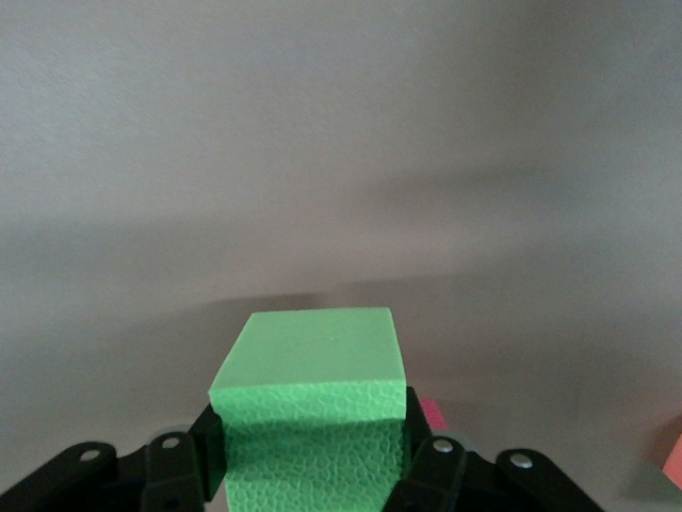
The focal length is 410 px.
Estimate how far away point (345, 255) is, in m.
0.241
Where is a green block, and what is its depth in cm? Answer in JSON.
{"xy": [306, 394], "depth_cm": 12.1}
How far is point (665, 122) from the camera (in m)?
0.239
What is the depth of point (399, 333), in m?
0.258
